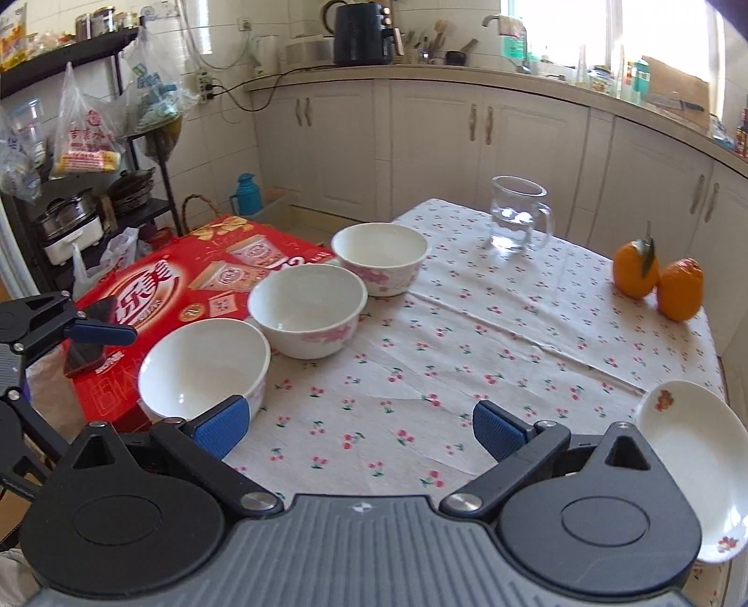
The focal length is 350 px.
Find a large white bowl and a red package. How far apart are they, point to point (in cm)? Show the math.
Large white bowl: at (307, 308), depth ≈ 36.1 cm
Red package: at (188, 281), depth ≈ 49.6 cm
Gap in the image plane ≈ 22.1 cm
Depth gap = 49.6 - 36.1 = 13.5 cm
Distance = √(gap in the image plane² + depth gap²) = √(22.1² + 13.5²) = 25.9 cm
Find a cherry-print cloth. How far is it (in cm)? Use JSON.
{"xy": [536, 334], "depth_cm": 34.6}
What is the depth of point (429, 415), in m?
0.28
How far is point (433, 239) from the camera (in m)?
0.51
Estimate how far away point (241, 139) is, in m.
1.61
